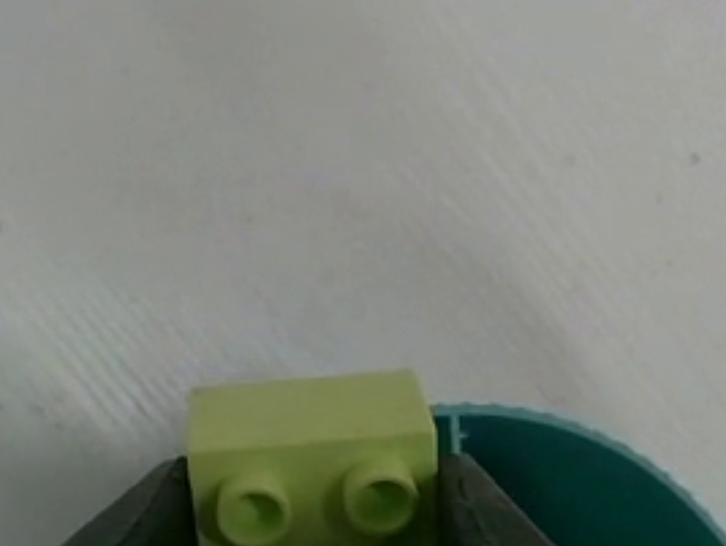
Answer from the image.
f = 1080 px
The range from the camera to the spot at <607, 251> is 32.8 centimeters.
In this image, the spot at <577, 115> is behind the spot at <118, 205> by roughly 5.8 centimeters.
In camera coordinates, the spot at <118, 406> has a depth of 26.5 centimeters.
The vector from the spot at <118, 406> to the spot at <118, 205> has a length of 5.1 centimeters.
